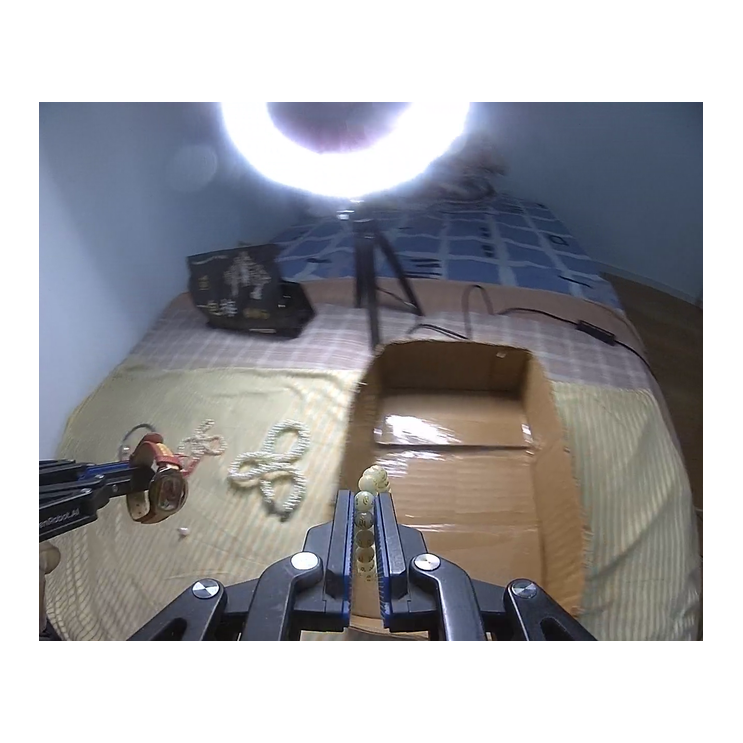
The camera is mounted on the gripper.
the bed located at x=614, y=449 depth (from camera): 10 inches
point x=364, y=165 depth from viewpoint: 12 inches
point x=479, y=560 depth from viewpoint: 8 inches
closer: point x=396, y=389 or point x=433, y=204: Point x=396, y=389
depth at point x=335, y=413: 14 inches
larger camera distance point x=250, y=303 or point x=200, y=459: Point x=250, y=303
